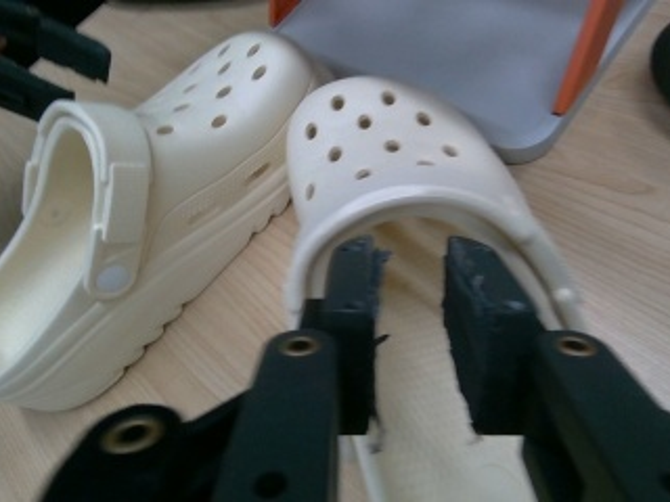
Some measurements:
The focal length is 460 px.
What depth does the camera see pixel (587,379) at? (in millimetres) 60
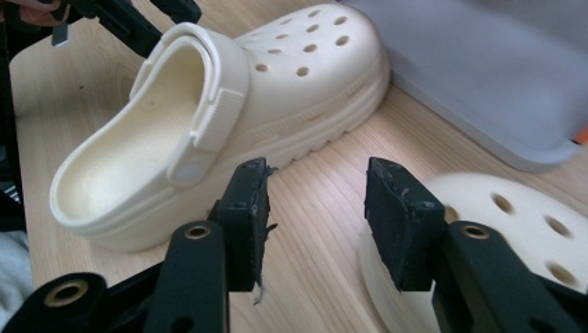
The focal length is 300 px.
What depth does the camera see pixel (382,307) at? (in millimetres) 171
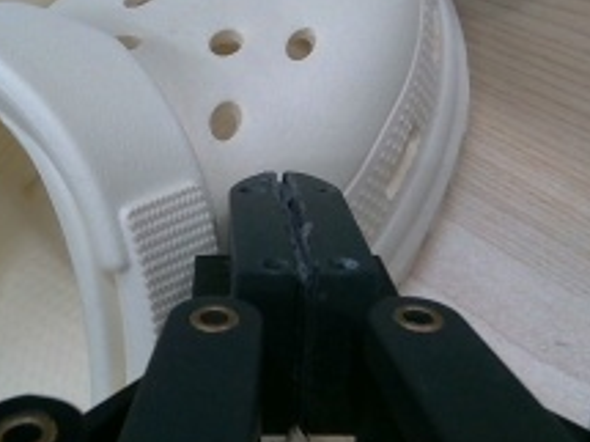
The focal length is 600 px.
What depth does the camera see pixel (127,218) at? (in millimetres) 80
